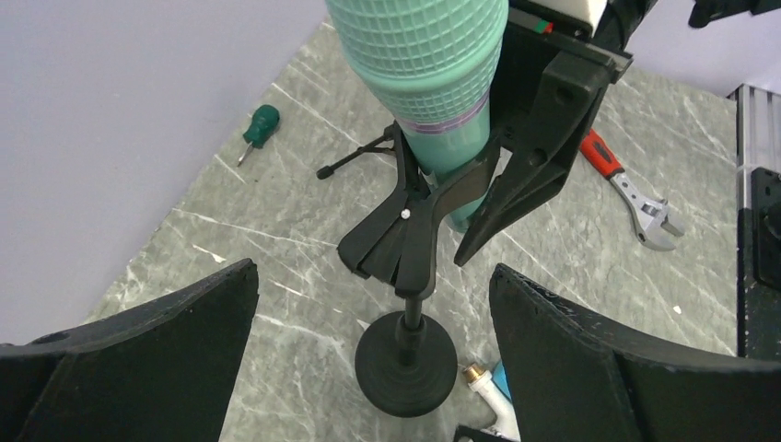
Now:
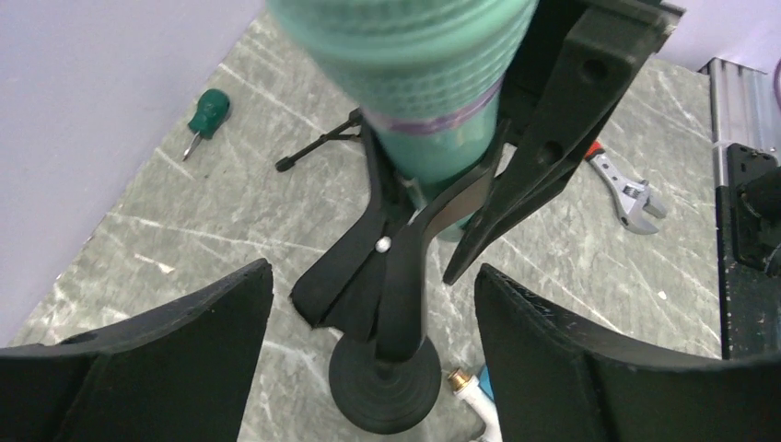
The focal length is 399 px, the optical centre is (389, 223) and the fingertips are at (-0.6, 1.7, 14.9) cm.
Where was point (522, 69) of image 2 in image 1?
[520, 94]
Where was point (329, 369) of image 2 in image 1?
[355, 356]
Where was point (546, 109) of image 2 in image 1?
[533, 123]
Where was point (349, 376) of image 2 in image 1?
[373, 361]
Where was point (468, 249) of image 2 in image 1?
[475, 233]
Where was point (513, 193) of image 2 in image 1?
[510, 188]
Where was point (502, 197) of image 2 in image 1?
[501, 191]
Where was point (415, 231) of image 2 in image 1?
[429, 204]
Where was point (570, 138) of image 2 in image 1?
[551, 146]
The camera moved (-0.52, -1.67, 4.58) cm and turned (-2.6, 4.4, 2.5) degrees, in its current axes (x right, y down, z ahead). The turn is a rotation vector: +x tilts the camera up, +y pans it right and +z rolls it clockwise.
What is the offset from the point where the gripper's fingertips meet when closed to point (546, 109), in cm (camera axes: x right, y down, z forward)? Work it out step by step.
Match in image 1: (533, 123)
Lens distortion: small
Corrected for the turn = (533, 123) rotated by (2.6, -4.4, -2.5) degrees = (496, 101)
Shift in x = 496 - 546 = -50 px
Pixels from centre = 496 - 389 = 107 px
Depth = (focal length × move right - pixels from centre × move ahead) / shift = (399 × (-0.52) - 107 × 4.58) / (-50) = (-207.48 - 490.06) / (-50) = -697.54 / (-50) = 14.0 cm
Right of the camera = (x - centre x) × depth / focal length = (546 - 389) × 14.0 / 399 = 5.5 cm
Down from the camera = (y - centre y) × depth / focal length = (109 - 223) × 14.0 / 399 = -4.0 cm
From the fingertips = (right, down, depth) - fingertips = (5.5, -4.0, 14.0) - (-0.6, 1.7, 14.9) = (6.1, -5.7, -0.9) cm
If I closed now, would that point be between the fingertips? no
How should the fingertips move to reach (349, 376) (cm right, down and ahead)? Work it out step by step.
Match in image 1: (373, 361)
Lens distortion: small
Corrected for the turn = (373, 361) rotated by (2.6, -4.4, -2.5) degrees = (348, 343)
Shift in y = 343 - 376 = -33 px
Pixels from centre = 343 - 223 = 120 px
Depth = (focal length × move down - pixels from centre × move ahead) / shift = (399 × (-1.67) - 120 × 4.58) / (-33) = (-666.33 - 549.6) / (-33) = -1215.93 / (-33) = 36.8 cm
Right of the camera = (x - centre x) × depth / focal length = (349 - 389) × 36.8 / 399 = -3.7 cm
Down from the camera = (y - centre y) × depth / focal length = (376 - 223) × 36.8 / 399 = 14.1 cm
From the fingertips = (right, down, depth) - fingertips = (-3.7, 14.1, 36.8) - (-0.6, 1.7, 14.9) = (-3.1, 12.4, 21.9) cm
If I closed now, would that point be between the fingertips? no
